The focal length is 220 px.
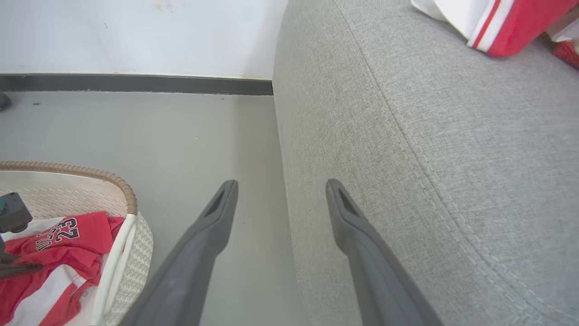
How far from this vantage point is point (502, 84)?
15.4cm

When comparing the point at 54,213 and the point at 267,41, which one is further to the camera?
the point at 267,41

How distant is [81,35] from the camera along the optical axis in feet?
1.440

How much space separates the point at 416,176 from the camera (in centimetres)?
13.4

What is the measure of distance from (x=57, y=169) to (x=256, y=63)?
17.10 inches

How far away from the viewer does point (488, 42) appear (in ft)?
0.534

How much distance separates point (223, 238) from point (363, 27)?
222 millimetres

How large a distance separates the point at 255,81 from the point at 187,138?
22.7cm

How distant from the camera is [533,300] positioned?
100 millimetres

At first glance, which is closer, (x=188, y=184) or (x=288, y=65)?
(x=288, y=65)

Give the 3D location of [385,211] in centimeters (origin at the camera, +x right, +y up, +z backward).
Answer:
(6.0, -2.0, -14.0)

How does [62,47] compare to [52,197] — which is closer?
[52,197]

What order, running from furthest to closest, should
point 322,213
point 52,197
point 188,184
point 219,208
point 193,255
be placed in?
point 188,184
point 52,197
point 322,213
point 219,208
point 193,255

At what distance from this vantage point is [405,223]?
13.0cm

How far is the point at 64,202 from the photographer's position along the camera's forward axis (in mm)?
323

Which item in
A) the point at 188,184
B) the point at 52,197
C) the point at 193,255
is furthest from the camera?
the point at 188,184

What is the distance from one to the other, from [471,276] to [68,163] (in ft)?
2.053

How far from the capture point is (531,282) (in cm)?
10.2

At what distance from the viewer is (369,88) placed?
173 mm

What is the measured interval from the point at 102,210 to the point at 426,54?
18.13 inches

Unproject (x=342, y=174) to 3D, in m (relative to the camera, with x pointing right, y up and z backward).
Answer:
(0.041, 0.004, -0.174)

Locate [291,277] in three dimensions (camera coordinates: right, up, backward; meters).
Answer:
(0.003, -0.171, -0.389)

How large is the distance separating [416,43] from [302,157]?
0.143 meters
